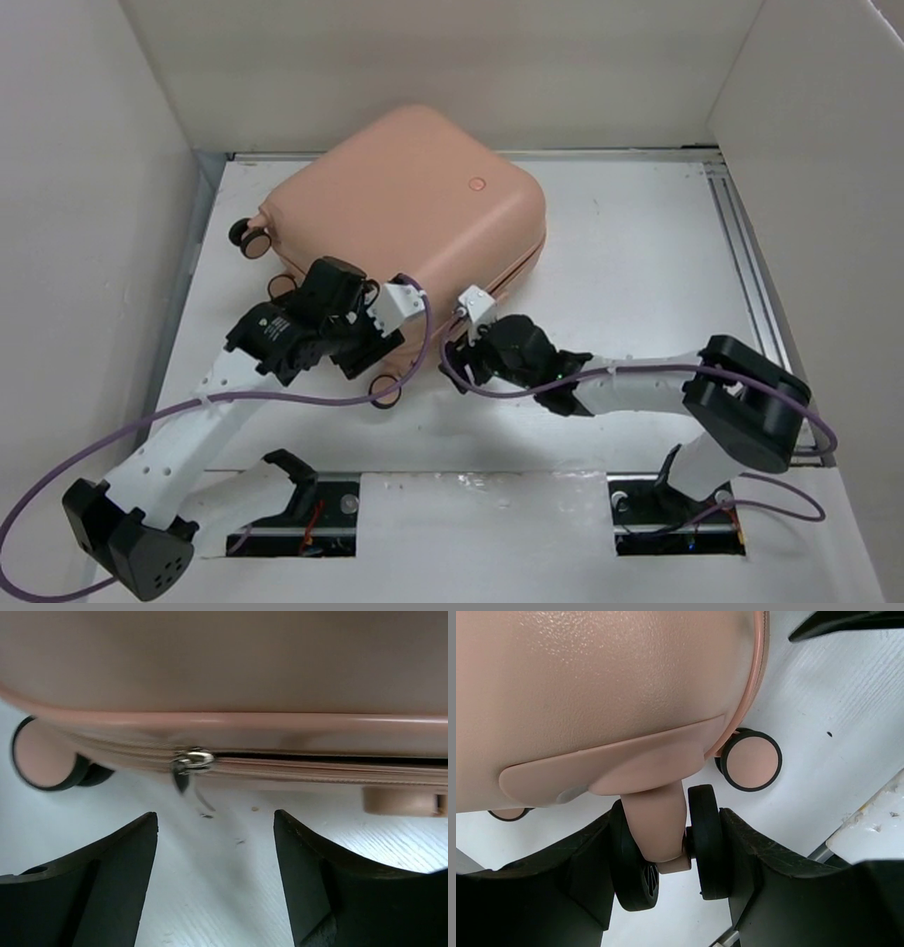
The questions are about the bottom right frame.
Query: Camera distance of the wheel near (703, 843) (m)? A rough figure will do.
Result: Approx. 0.12 m
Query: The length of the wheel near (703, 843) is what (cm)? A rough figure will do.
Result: Approx. 5 cm
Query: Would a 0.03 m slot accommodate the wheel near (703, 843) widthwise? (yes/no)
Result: Yes
